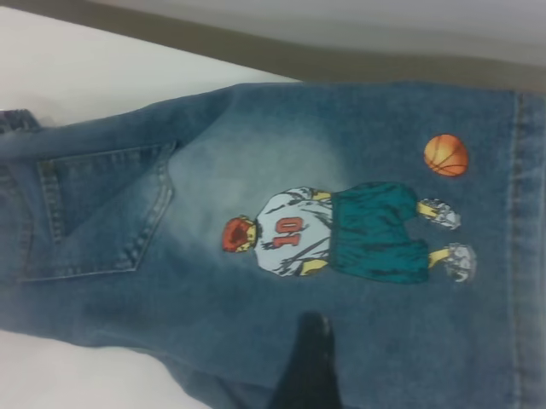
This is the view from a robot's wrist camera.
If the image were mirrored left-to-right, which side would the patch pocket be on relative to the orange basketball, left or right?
right
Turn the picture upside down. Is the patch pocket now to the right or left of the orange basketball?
right
